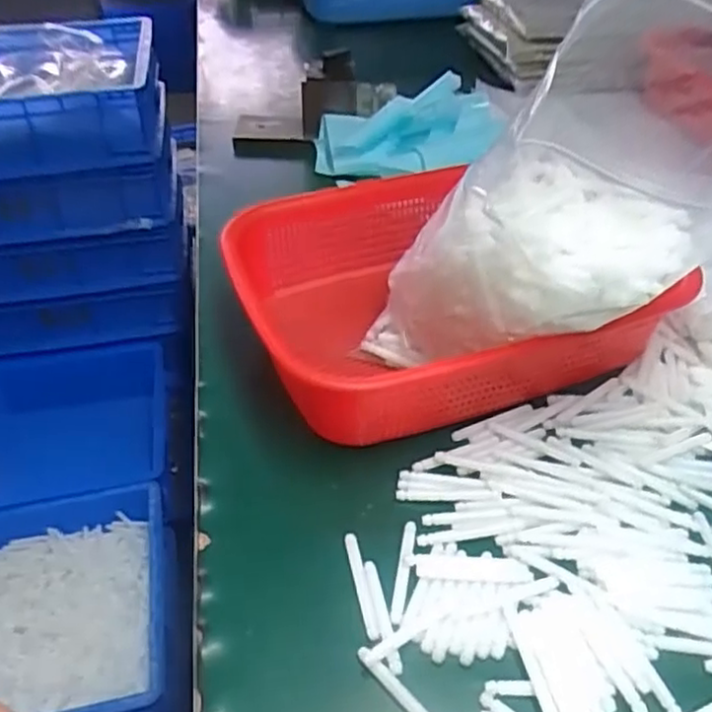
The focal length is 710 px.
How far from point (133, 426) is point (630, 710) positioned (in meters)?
1.002

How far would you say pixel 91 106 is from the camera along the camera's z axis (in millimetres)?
944

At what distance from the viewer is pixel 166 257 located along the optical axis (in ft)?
3.728

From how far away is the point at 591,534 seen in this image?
38.3 centimetres

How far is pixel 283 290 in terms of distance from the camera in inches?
21.40

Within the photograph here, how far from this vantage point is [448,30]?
97.6 centimetres

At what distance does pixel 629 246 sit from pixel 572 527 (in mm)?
153

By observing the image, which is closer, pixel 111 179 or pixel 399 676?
pixel 399 676

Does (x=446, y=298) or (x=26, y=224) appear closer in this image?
(x=446, y=298)

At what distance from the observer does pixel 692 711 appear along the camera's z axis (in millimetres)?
318

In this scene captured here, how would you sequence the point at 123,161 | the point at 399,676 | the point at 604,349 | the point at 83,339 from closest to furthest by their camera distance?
the point at 399,676
the point at 604,349
the point at 123,161
the point at 83,339

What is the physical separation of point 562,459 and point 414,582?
0.402 ft

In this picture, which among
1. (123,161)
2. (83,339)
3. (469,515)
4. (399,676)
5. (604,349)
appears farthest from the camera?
(83,339)

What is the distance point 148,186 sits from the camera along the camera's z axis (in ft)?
3.458

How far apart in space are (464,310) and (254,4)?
954 mm

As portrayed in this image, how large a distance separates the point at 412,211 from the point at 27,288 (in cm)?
76.7

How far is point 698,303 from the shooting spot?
1.525ft

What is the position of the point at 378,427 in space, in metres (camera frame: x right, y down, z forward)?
(0.013, 0.043, 0.424)

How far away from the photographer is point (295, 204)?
1.688 ft

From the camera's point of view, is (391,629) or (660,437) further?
(660,437)

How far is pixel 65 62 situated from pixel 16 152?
152 mm

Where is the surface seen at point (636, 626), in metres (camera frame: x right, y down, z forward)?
(0.137, 0.132, 0.348)

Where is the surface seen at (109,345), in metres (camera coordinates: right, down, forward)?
(-0.407, -0.017, 1.178)
